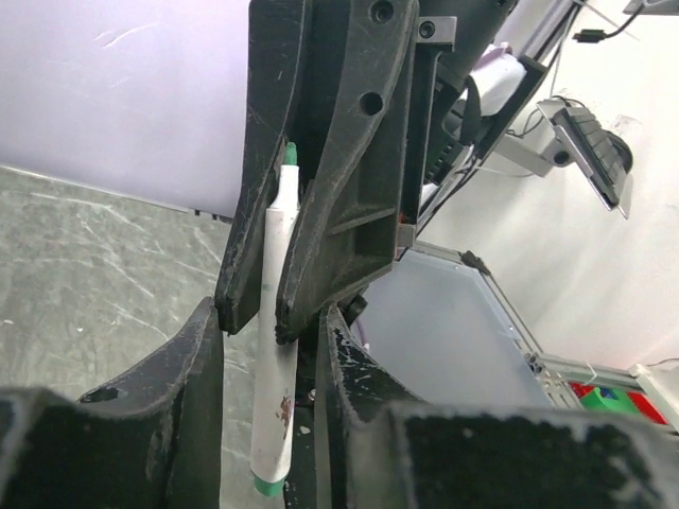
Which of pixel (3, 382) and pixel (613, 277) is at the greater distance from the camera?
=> pixel (613, 277)
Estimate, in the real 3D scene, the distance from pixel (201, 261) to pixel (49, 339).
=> ~232 millimetres
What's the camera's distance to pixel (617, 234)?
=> ~1461 millimetres
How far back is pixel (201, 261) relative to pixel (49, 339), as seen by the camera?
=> ~196 millimetres
